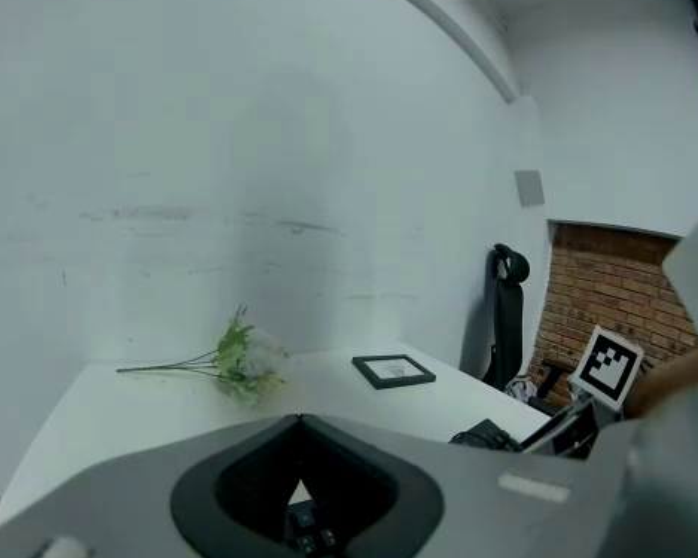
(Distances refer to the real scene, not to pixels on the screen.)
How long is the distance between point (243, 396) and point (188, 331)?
177mm

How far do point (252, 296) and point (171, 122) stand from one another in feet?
1.23

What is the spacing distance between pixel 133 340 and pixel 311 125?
578 millimetres

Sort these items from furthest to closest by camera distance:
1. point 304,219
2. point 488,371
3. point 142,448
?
1. point 488,371
2. point 304,219
3. point 142,448

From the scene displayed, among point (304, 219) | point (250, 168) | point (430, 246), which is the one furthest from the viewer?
point (430, 246)

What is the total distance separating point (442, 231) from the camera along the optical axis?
76.7 cm

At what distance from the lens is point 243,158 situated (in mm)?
381

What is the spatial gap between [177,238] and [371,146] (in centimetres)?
50.1

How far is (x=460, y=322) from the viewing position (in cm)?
92.3

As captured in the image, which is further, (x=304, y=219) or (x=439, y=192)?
(x=439, y=192)

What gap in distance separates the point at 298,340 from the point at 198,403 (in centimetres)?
26.5

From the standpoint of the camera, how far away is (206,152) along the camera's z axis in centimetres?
34.0

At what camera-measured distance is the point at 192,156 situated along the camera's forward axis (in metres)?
0.33

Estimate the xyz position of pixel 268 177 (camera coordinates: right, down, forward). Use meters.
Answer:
(-0.152, -0.206, 0.416)

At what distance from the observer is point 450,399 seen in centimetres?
39.2

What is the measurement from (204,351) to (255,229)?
0.874 feet

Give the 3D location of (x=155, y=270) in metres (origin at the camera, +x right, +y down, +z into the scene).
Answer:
(-0.337, -0.026, 0.309)

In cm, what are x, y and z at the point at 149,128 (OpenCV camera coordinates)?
(-33.4, -28.8, 27.0)

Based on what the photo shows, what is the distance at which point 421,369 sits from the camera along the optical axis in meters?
0.48

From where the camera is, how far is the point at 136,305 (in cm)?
29.0

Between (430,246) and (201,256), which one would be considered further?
(430,246)

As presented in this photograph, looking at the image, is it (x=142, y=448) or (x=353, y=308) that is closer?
(x=142, y=448)

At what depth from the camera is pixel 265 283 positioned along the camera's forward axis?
43.4 centimetres
